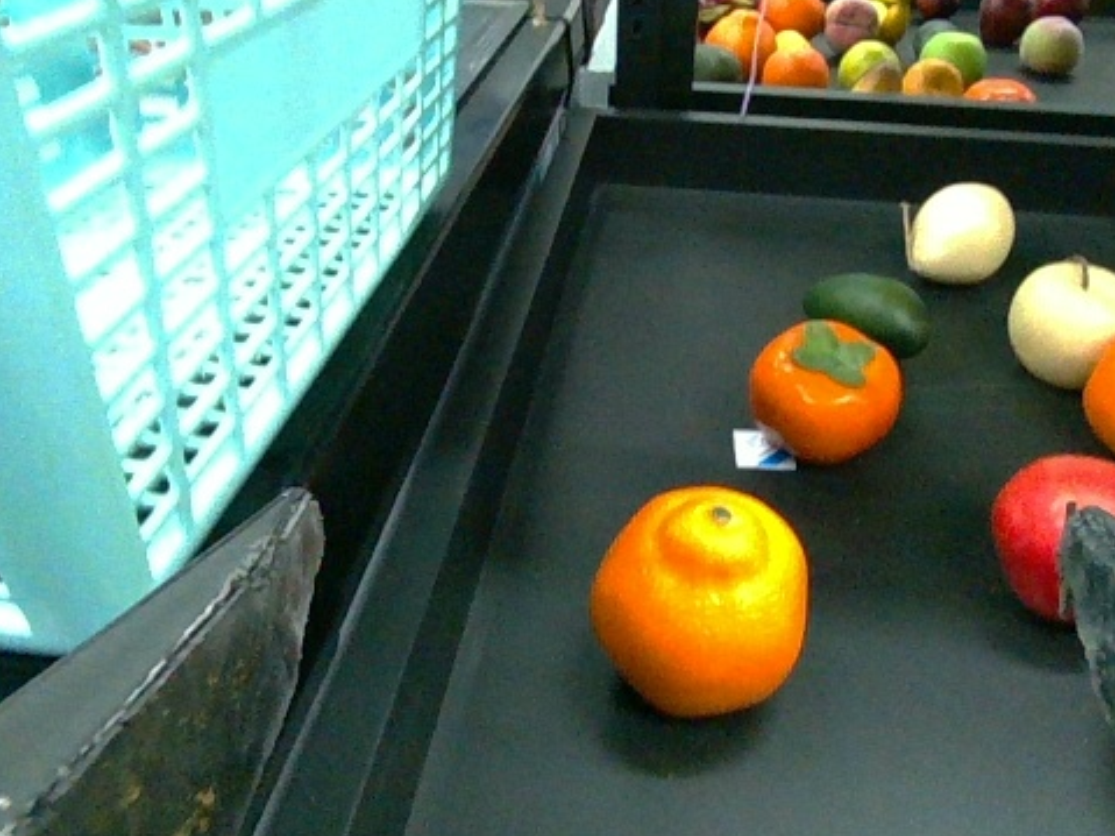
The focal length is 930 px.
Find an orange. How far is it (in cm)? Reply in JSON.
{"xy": [704, 599], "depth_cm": 40.6}
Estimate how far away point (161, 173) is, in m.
0.237
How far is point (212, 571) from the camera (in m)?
0.082
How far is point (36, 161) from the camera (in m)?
0.167
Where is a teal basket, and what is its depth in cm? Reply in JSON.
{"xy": [145, 187], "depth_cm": 21.3}
